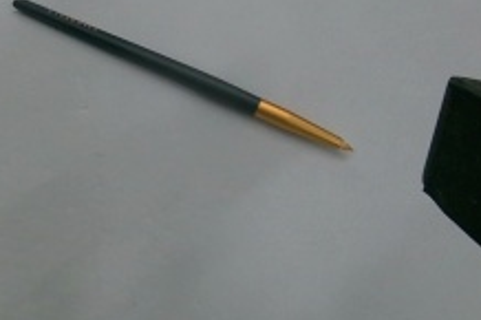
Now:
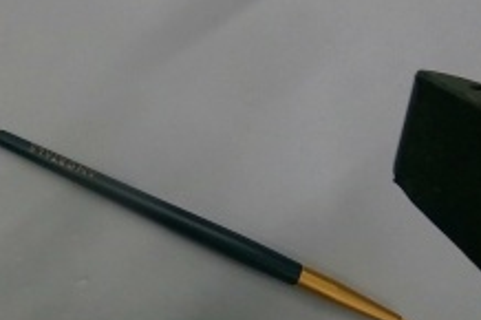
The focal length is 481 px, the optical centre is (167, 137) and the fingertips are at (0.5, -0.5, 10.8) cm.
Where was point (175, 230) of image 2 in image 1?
[160, 73]
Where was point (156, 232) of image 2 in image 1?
[145, 76]
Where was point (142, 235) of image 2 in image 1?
[134, 78]
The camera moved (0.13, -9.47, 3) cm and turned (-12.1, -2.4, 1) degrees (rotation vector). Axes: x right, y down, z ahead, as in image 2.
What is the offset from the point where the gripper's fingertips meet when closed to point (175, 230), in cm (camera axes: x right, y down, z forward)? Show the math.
Match in image 1: (160, 73)
Lens distortion: small
Without the rotation = (160, 73) rotated by (12.1, 2.4, -1) degrees = (178, -35)
Parallax in y = -35 - 230 = -265 px
Pixels from centre = -35 - 137 = -172 px
Depth = (focal length · move down - pixels from centre · move ahead) / parallax = (481 · (-9.47) - (-172) · 3) / (-265) = (-4555.07 - (-516)) / (-265) = -4039.07 / (-265) = 15.2 cm
Right of the camera = (x - centre x) · depth / focal length = (175 - 167) · 15.2 / 481 = 0.3 cm
Down from the camera = (y - centre y) · depth / focal length = (230 - 137) · 15.2 / 481 = 2.9 cm
From the fingertips = (right, down, depth) - fingertips = (0.3, 2.9, 15.2) - (0.5, -0.5, 10.8) = (-0.2, 3.4, 4.4) cm
Is that point where the fingertips would close? no
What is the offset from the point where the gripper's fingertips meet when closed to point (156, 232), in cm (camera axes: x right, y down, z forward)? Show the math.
Match in image 1: (145, 76)
Lens distortion: small
Without the rotation = (145, 76) rotated by (12.1, 2.4, -1) degrees = (163, -31)
Parallax in y = -31 - 232 = -263 px
Pixels from centre = -31 - 137 = -168 px
Depth = (focal length · move down - pixels from centre · move ahead) / parallax = (481 · (-9.47) - (-168) · 3) / (-263) = (-4555.07 - (-504)) / (-263) = -4051.07 / (-263) = 15.4 cm
Right of the camera = (x - centre x) · depth / focal length = (156 - 167) · 15.4 / 481 = -0.4 cm
Down from the camera = (y - centre y) · depth / focal length = (232 - 137) · 15.4 / 481 = 3.0 cm
From the fingertips = (right, down, depth) - fingertips = (-0.4, 3.0, 15.4) - (0.5, -0.5, 10.8) = (-0.9, 3.5, 4.6) cm
Is that point where the fingertips would close? no
